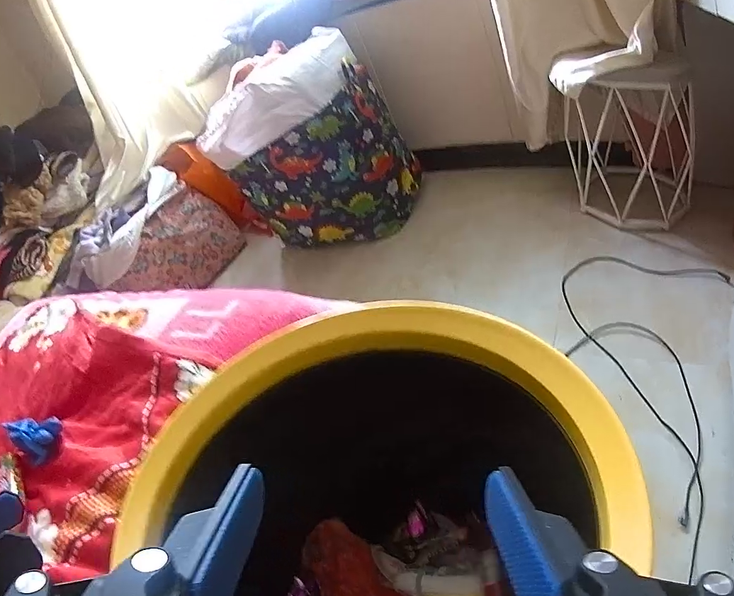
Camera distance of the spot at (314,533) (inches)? 13 inches
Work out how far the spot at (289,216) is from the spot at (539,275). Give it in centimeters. 74 centimeters
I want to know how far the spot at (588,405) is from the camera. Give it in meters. 0.17 meters
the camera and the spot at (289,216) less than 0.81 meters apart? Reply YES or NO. NO
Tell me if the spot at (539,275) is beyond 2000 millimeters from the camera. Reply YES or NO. NO
